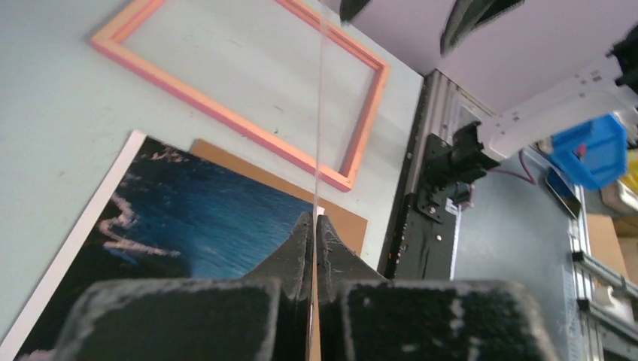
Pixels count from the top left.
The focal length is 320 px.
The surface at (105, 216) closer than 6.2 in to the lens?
no
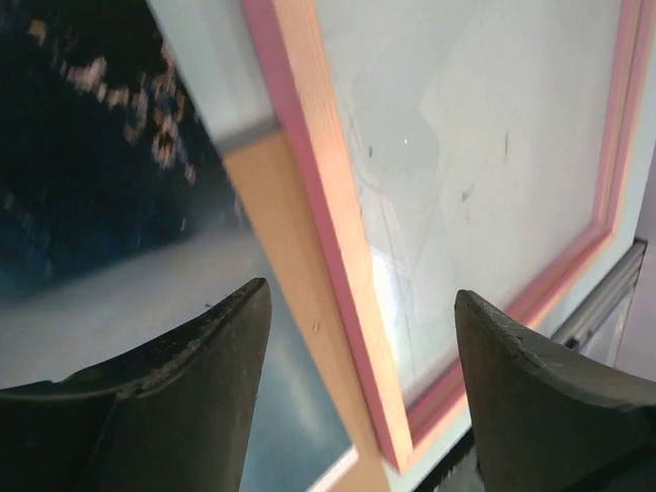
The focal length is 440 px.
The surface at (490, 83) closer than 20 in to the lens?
yes
